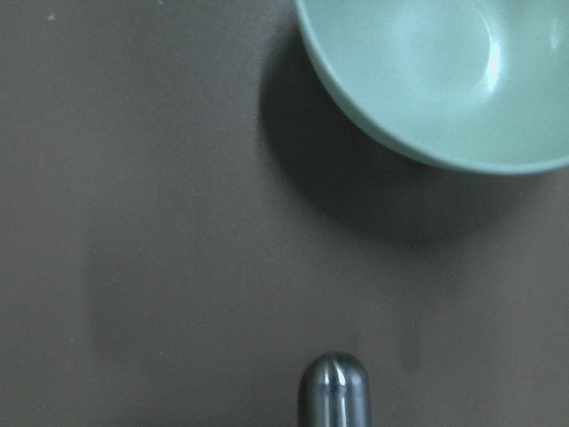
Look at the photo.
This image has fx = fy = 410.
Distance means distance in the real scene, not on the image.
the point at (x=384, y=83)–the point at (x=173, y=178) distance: 9.8 cm
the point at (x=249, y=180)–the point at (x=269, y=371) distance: 8.1 cm
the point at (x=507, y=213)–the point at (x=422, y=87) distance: 6.7 cm
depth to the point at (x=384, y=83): 17.3 cm
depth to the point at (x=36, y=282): 16.8 cm
